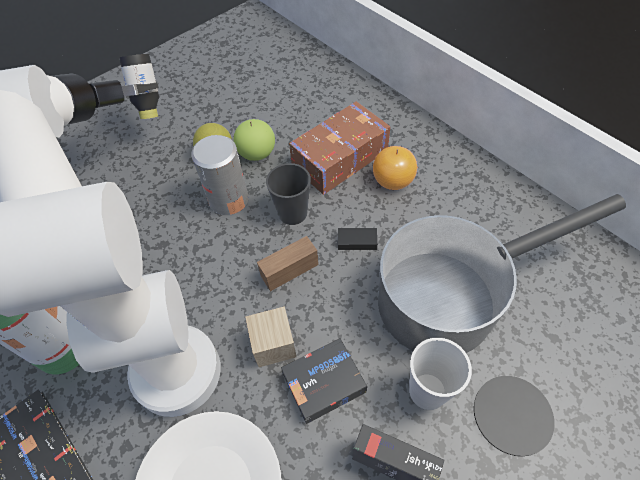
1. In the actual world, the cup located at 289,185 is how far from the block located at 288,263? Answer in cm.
14.4 cm
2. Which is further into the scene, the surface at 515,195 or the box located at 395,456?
the surface at 515,195
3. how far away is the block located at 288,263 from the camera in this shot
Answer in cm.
69.5 cm
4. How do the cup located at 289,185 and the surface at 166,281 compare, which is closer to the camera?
the surface at 166,281
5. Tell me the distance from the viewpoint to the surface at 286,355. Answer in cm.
64.8 cm
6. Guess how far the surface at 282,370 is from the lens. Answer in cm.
62.5 cm
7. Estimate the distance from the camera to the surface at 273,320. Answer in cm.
63.6 cm
